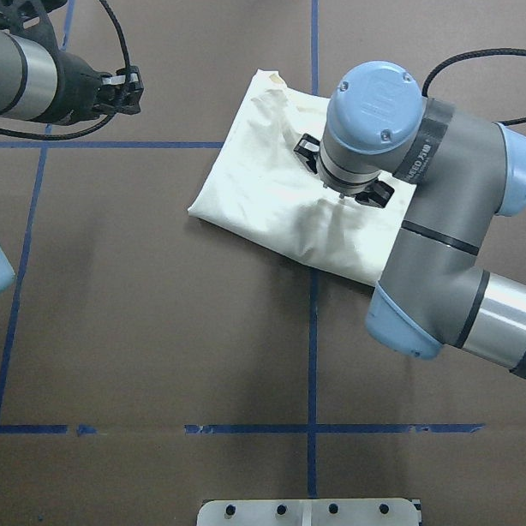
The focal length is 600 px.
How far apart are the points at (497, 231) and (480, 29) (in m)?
0.35
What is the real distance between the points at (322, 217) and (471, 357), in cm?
27.3
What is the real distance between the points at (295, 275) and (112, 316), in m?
0.25
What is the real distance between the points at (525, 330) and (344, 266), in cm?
34.2
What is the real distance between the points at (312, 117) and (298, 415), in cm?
42.1
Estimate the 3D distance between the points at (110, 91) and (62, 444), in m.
0.44
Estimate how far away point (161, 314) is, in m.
0.81
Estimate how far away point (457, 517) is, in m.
0.72
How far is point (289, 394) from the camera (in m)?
0.77
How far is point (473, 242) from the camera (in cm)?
51.4
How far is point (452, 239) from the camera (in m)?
0.52
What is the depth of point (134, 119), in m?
0.91
